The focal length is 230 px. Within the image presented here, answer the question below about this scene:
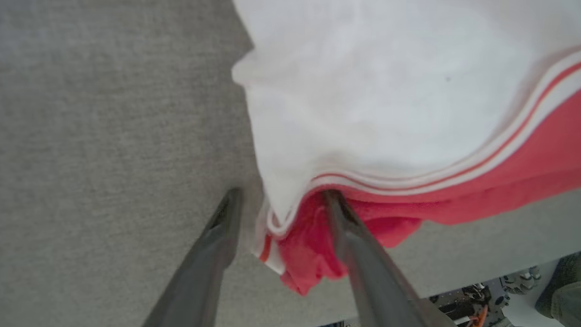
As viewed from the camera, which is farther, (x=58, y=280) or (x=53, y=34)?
(x=58, y=280)

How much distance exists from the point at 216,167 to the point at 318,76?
0.151ft

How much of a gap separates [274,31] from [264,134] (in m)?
0.031

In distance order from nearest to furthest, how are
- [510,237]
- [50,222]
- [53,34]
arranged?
[53,34] → [50,222] → [510,237]

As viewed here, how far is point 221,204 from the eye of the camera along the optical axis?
0.272ft

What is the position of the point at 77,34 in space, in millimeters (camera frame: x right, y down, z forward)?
(-60, -37, 60)

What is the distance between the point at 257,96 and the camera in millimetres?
74

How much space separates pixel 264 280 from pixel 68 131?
0.321ft

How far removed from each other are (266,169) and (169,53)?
0.155 ft

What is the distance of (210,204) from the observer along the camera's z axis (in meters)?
0.088

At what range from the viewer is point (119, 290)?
0.099 meters

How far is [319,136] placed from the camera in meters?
0.080

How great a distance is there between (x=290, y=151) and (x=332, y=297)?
0.309 ft

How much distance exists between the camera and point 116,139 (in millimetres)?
72

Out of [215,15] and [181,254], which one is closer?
[215,15]

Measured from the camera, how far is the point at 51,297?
0.307 ft

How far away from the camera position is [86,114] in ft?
0.222

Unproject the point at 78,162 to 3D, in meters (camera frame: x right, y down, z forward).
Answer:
(-0.070, 0.000, 0.073)

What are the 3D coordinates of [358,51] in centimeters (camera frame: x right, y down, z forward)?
(2.1, -3.5, 7.2)

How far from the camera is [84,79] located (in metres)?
0.064

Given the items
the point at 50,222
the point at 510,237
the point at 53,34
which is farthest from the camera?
the point at 510,237

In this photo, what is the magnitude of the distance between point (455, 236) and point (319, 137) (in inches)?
4.19
